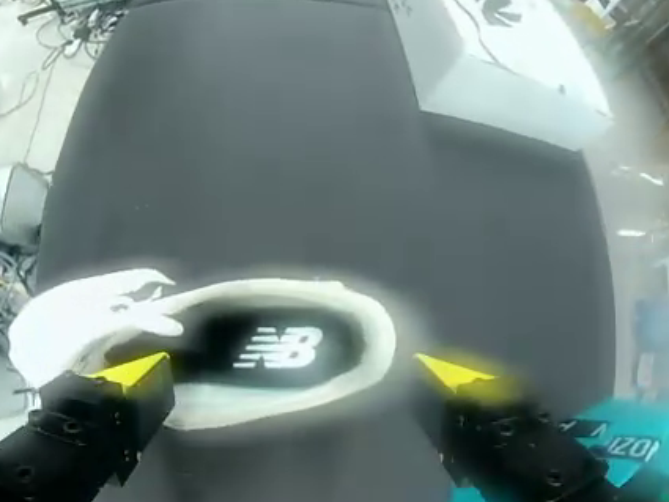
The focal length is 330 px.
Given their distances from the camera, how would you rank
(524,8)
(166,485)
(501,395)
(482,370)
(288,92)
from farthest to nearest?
(524,8), (288,92), (482,370), (166,485), (501,395)

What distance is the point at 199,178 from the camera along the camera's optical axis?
27.0cm

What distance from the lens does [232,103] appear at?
0.294 meters

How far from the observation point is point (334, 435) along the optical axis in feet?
0.812

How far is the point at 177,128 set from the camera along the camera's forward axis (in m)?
0.276

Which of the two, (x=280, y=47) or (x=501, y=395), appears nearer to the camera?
(x=501, y=395)

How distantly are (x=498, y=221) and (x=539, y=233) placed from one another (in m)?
0.068

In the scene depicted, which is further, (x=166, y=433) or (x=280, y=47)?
(x=280, y=47)

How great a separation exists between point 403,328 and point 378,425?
88 millimetres

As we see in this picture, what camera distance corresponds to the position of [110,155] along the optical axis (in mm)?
256

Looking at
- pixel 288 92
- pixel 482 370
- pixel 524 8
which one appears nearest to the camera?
pixel 482 370

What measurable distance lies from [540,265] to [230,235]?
334 millimetres

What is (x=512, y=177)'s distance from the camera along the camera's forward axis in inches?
13.77

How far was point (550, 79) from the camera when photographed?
35.7cm

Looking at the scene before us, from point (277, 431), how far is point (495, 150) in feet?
1.223

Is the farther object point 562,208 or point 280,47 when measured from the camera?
point 562,208

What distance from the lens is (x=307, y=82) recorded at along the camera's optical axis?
31.8cm

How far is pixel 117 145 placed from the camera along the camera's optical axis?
0.260 m

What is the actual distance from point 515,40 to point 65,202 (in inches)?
23.48

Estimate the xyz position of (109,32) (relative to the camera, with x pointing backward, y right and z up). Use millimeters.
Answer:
(-1069, -1055, 1067)

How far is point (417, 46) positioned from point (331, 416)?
0.392 meters

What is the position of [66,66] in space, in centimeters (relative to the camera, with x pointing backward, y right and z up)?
(-100.2, -123.4, 87.6)

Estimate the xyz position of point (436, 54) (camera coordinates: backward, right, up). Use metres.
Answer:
(-0.289, 0.111, 0.200)
